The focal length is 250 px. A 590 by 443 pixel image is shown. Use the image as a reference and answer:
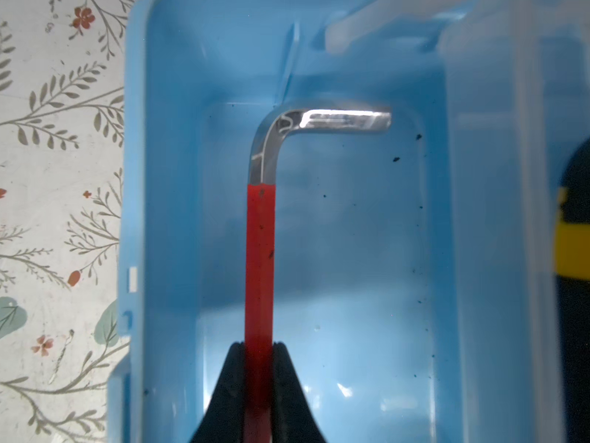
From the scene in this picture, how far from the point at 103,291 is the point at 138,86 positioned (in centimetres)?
11.3

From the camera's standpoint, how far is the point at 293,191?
0.147 metres

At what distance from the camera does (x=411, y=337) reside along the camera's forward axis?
15.8cm

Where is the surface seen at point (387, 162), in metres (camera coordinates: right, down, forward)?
(0.054, -0.033, 0.158)

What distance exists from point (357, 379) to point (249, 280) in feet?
0.360

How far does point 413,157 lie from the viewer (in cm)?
16.1

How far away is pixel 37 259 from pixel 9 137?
0.222ft

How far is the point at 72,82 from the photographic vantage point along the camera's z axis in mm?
125

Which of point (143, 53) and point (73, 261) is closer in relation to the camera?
point (143, 53)

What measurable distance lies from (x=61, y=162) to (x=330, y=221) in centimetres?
15.9

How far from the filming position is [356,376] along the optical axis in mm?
151

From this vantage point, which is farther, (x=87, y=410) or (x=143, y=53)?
(x=87, y=410)

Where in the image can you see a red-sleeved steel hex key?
(260, 249)

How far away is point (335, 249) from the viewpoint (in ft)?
0.495

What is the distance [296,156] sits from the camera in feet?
0.484

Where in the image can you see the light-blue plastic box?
(136,192)

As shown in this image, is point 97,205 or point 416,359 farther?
point 416,359

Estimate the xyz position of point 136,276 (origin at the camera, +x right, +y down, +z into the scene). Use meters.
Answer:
(-0.047, 0.015, 0.068)

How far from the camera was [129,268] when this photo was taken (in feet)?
0.222
